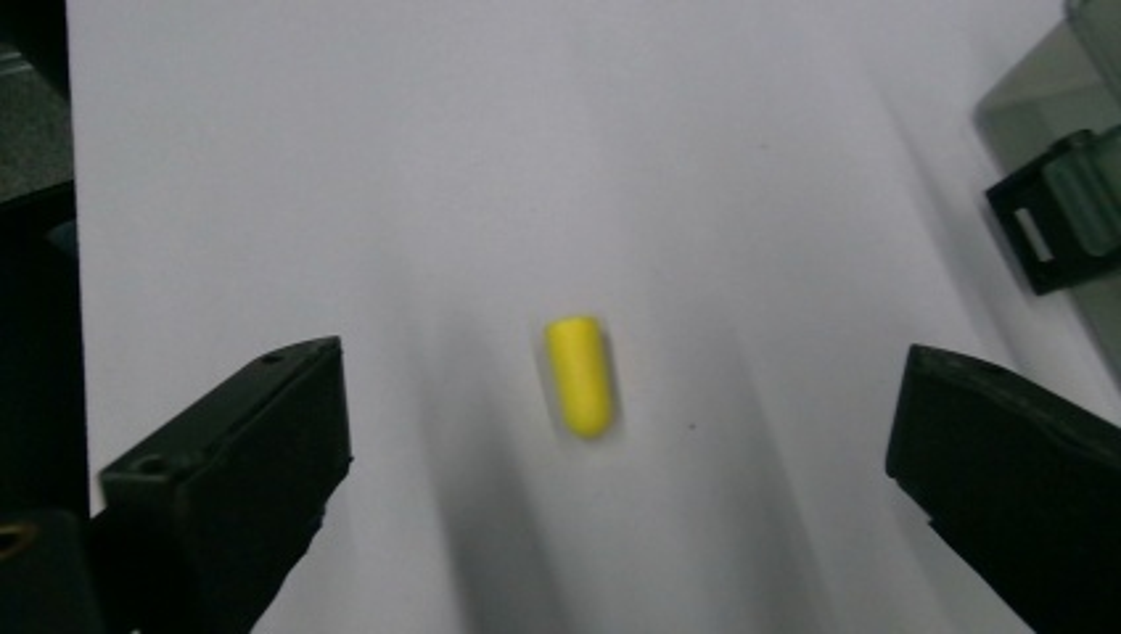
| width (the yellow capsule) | 12 mm. |
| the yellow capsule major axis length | 25 mm. |
